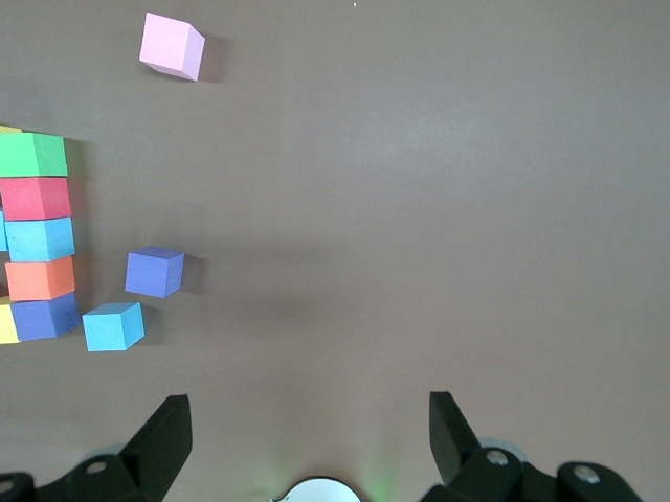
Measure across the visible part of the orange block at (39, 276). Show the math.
Physical size ≈ 5.8 cm
Opposite edges: (38, 262), (42, 299)
Size in the image = √((42 − 38)² + (299 − 262)²) = 37 px
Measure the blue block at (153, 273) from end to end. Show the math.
Physical size ≈ 7.2 cm
Opposite edges: (151, 295), (157, 248)
Size in the image = √((157 − 151)² + (295 − 248)²) = 47 px
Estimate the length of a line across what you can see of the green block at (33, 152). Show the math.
Physical size ≈ 6.0 cm
Opposite edges: (33, 133), (34, 176)
Size in the image = √((34 − 33)² + (176 − 133)²) = 43 px
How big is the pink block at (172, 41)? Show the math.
Physical size ≈ 6.7 cm
Opposite edges: (165, 72), (178, 21)
Size in the image = √((178 − 165)² + (72 − 21)²) = 53 px
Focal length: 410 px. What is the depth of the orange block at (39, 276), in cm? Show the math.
Distance = focal length × physical size ÷ size in the image = 410 × 5.8 ÷ 37 = 64.3 cm
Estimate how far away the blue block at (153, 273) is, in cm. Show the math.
Distance = focal length × physical size ÷ size in the image = 410 × 7.2 ÷ 47 = 62.8 cm
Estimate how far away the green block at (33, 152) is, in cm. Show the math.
Distance = focal length × physical size ÷ size in the image = 410 × 6.0 ÷ 43 = 57.2 cm
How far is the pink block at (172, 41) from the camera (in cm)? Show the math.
Distance = focal length × physical size ÷ size in the image = 410 × 6.7 ÷ 53 = 51.8 cm
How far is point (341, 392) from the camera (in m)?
0.684
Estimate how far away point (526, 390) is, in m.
0.673
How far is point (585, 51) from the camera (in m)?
0.578
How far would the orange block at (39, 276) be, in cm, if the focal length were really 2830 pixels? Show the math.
Distance = focal length × physical size ÷ size in the image = 2830 × 5.8 ÷ 37 = 443.6 cm
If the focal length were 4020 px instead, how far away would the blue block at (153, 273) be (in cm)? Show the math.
Distance = focal length × physical size ÷ size in the image = 4020 × 7.2 ÷ 47 = 615.8 cm
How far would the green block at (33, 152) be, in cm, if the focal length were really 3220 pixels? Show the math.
Distance = focal length × physical size ÷ size in the image = 3220 × 6.0 ÷ 43 = 449.3 cm
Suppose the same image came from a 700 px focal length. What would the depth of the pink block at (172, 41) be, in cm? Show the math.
Distance = focal length × physical size ÷ size in the image = 700 × 6.7 ÷ 53 = 88.5 cm
